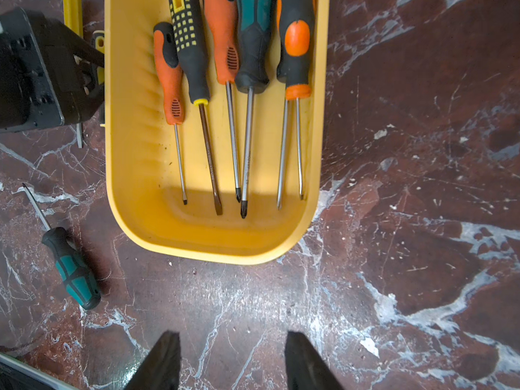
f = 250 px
[request] To keep the teal-handled screwdriver at (77, 276) from colliding with the green-handled screwdriver at (255, 50), which sideways direction in the image should it not be moved, left or right?
(A) left (B) right
[reply] (B) right
[request] From the camera's perspective, is 'to the left of the teal-handled screwdriver at (77, 276)' a wrong description of where the green-handled screwdriver at (255, 50) is?
(A) yes (B) no
[reply] (A) yes
[request] Zoomed in at the top of this image and scrolling down, which of the green-handled screwdriver at (255, 50) or the teal-handled screwdriver at (77, 276) comes into view first?
(A) the green-handled screwdriver (B) the teal-handled screwdriver
[reply] (A) the green-handled screwdriver
